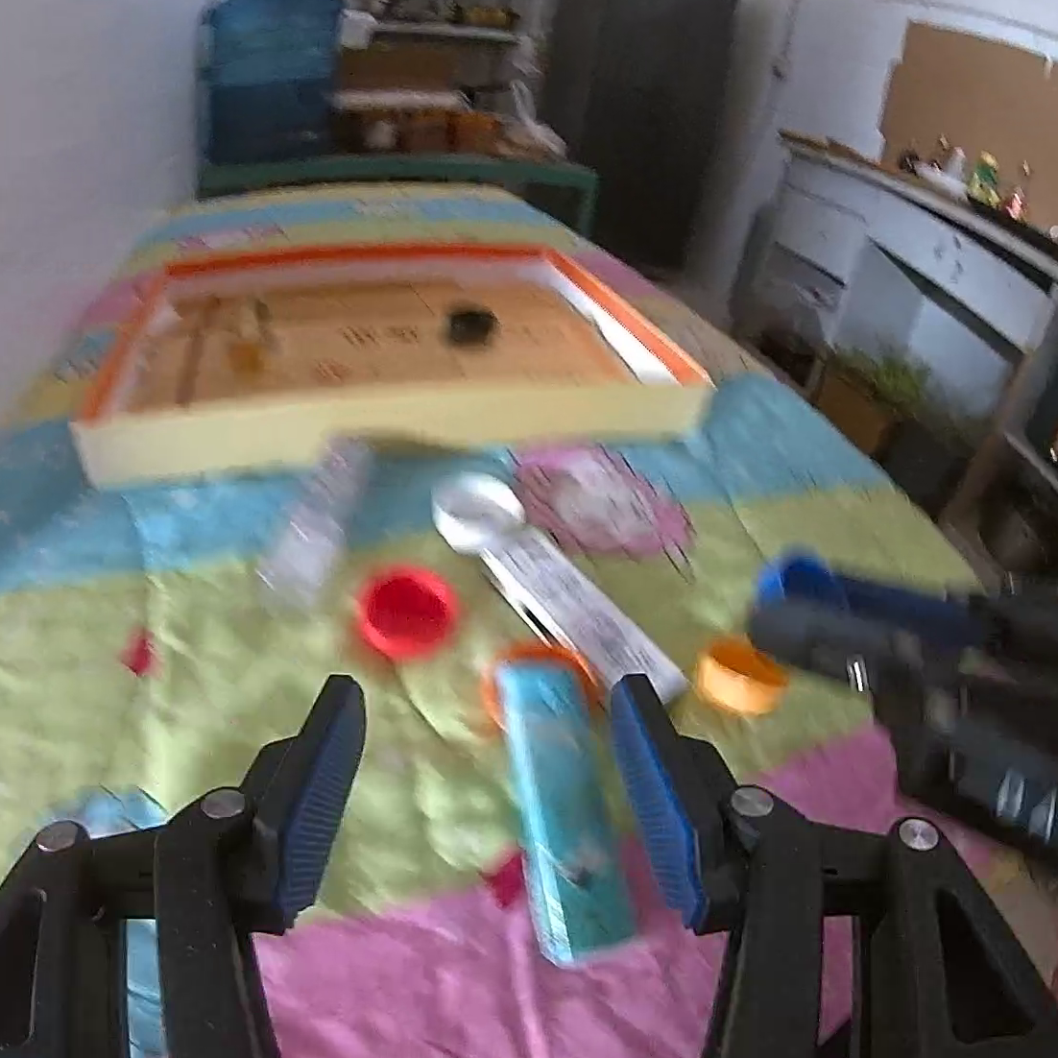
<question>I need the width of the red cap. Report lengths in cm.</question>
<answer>3.2</answer>
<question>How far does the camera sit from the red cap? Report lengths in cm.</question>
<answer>19.1</answer>
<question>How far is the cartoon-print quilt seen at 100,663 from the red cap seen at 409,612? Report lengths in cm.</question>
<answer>10.7</answer>
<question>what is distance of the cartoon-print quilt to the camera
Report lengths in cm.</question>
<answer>15.7</answer>
